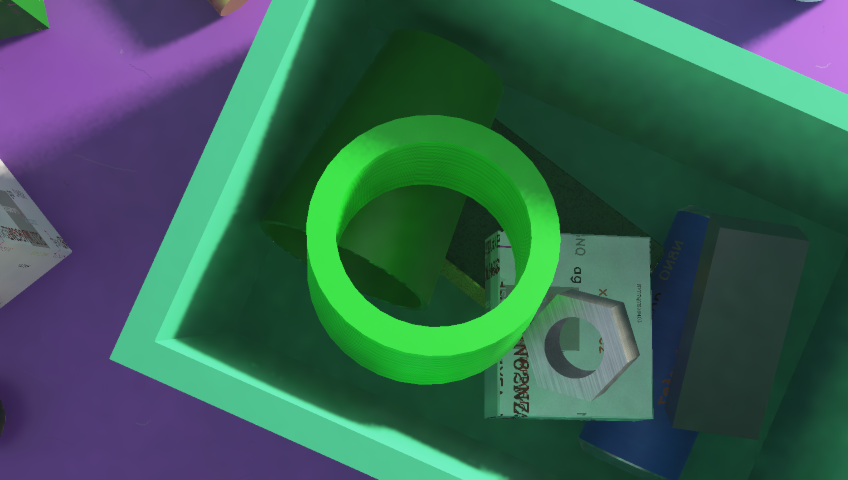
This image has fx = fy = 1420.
Question: Which lies at a shorter distance from the camera: the spot at pixel (x=497, y=227) or the nut @ (x=551, y=355)?
Answer: nut @ (x=551, y=355)

Question: Which lies at a shorter distance from the camera: the cup @ (x=400, y=214) or the spot at pixel (x=291, y=349)?
Answer: cup @ (x=400, y=214)

Question: Which lies at a shorter distance from the camera: the spot at pixel (x=118, y=6) or the block @ (x=735, y=326)?
Answer: block @ (x=735, y=326)

